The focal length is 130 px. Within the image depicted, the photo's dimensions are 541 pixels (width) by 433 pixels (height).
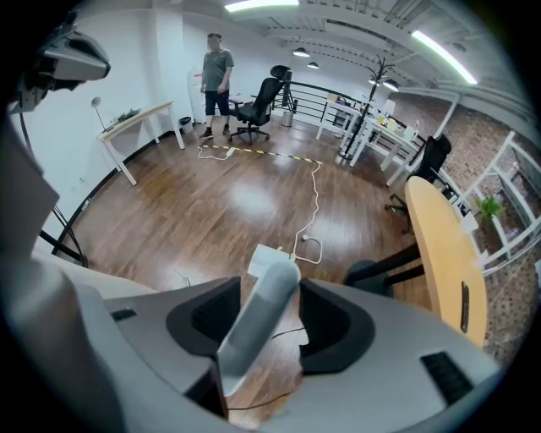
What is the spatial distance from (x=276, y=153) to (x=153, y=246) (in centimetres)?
178.5

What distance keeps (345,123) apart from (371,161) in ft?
3.403

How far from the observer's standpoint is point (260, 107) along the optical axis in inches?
53.02

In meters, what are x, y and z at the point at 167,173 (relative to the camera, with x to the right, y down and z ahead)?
(-1.284, -0.511, 1.299)

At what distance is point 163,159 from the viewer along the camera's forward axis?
1479 mm

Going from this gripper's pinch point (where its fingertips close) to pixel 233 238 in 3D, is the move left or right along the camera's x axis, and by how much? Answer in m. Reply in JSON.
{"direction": "left", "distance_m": 0.268}

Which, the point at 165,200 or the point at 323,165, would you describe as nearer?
the point at 165,200

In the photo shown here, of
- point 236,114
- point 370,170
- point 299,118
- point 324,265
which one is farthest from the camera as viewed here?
point 299,118

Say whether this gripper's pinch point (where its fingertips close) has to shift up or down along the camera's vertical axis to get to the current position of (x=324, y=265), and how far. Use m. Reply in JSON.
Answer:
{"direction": "down", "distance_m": 0.332}

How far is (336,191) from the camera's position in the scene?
4.439ft

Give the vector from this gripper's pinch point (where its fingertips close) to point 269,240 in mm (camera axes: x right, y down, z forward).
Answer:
(3, 149, 849)

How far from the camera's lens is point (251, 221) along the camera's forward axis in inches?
40.68

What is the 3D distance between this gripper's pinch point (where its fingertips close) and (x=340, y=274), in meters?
1.001

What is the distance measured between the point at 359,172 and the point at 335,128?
5.955 feet

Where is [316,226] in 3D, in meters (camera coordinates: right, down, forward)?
(0.410, 0.104, 1.065)

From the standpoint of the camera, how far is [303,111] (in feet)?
9.828

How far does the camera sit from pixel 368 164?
6.299 ft

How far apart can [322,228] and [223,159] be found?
1426mm

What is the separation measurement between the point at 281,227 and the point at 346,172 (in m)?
1.391

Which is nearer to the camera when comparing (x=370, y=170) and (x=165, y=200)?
(x=165, y=200)

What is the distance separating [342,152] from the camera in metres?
1.973

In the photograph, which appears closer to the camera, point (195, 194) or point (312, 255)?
point (312, 255)

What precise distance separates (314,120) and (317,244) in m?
3.355

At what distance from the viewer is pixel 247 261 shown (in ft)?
2.789

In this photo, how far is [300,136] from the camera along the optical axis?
2.169 m

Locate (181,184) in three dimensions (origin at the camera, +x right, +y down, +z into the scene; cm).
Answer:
(-97.3, -32.5, 120.8)

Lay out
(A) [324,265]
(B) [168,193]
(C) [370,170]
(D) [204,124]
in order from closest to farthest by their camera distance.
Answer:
(A) [324,265] → (B) [168,193] → (C) [370,170] → (D) [204,124]
